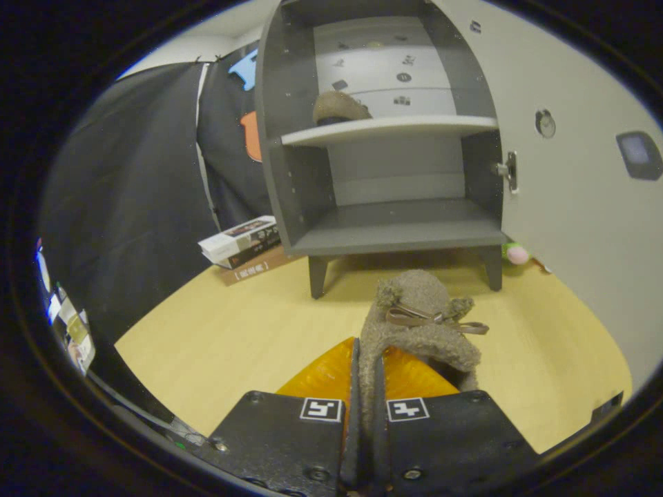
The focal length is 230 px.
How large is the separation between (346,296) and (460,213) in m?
0.29

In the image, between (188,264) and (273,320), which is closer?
(273,320)

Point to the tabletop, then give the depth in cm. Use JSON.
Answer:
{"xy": [226, 331], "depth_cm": 38.4}

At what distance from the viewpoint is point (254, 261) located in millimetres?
600

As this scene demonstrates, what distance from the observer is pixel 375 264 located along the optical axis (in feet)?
1.70

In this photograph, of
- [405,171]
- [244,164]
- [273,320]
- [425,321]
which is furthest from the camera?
[244,164]

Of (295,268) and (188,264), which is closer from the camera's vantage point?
(295,268)

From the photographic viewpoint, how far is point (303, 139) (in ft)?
1.04

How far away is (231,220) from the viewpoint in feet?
3.25

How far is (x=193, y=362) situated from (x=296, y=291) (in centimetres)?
28.6

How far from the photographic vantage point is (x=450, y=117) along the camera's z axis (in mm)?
233

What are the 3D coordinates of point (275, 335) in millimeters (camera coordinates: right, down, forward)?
(-102, 169, 359)

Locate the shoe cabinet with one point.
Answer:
(391, 138)

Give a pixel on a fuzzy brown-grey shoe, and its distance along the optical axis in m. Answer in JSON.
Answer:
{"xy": [422, 324], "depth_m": 0.125}

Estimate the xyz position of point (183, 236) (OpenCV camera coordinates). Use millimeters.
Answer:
(-708, -72, 907)

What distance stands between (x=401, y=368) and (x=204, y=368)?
359 millimetres

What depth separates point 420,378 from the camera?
0.08 metres

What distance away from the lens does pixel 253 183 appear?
0.89 metres

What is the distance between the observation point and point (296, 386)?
84 millimetres

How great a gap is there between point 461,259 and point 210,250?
2.003ft
